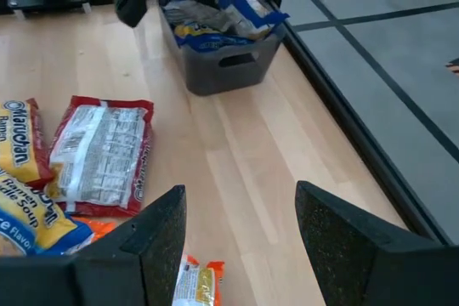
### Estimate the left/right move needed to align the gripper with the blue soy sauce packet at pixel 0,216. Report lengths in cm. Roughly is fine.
18 left

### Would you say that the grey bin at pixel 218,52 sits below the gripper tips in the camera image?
no

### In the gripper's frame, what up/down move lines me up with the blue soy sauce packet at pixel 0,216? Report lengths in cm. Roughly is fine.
7 down

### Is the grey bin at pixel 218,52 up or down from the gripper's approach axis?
up

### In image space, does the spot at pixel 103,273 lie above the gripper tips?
no

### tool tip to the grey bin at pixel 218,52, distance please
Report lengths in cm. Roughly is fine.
26

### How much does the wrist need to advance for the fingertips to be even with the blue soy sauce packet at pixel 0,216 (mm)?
93

